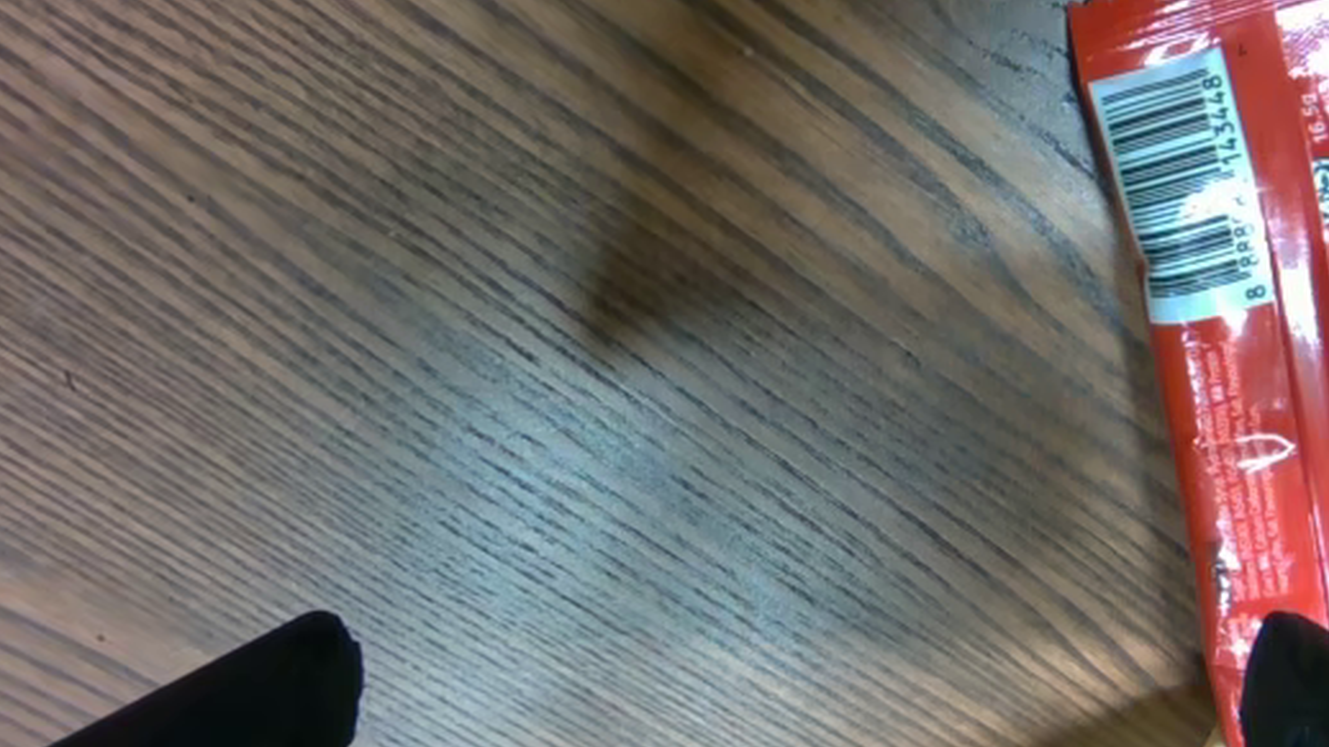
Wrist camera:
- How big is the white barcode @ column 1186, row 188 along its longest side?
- approx. 3.2 centimetres
